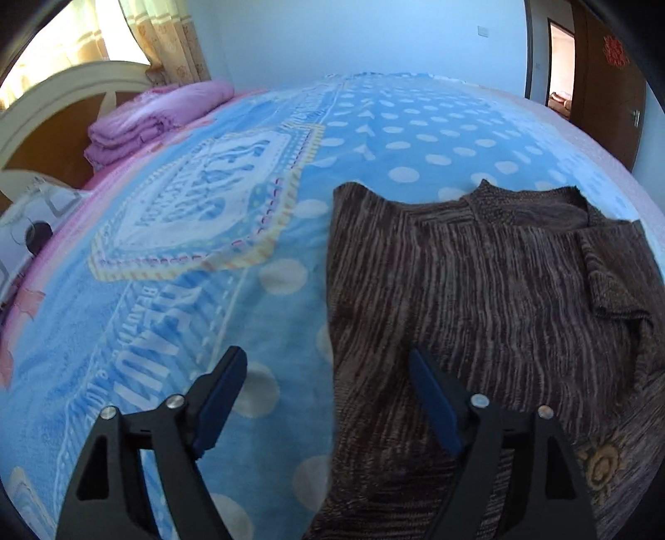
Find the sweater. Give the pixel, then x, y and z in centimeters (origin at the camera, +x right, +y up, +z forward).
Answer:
(477,299), at (8.6, -0.9, 12.4)

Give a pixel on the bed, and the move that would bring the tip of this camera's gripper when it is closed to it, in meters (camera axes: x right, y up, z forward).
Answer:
(395, 137), offset (0.094, 0.229, 0.158)

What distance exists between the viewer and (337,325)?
12.4 cm

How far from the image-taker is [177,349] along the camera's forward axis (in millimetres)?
130

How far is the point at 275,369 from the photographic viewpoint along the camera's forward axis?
119mm

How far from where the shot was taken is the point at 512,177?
20.8cm

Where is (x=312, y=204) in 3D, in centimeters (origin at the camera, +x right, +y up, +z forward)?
(-1.0, 6.4, 20.0)

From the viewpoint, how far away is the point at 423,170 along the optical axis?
228 millimetres

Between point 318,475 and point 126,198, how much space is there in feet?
1.463

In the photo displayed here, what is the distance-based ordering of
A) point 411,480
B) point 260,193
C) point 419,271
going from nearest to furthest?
point 411,480 < point 419,271 < point 260,193

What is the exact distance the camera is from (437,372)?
0.086 meters

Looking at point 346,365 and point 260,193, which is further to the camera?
point 260,193

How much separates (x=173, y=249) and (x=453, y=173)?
0.278 meters

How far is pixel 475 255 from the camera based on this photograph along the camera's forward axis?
0.143m

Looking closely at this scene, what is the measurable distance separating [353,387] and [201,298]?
0.363 feet

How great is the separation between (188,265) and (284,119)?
13.88 inches

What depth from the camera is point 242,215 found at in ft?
0.665

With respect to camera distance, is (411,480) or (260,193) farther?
(260,193)

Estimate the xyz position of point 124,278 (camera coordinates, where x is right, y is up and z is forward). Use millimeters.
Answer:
(-184, 4, 180)
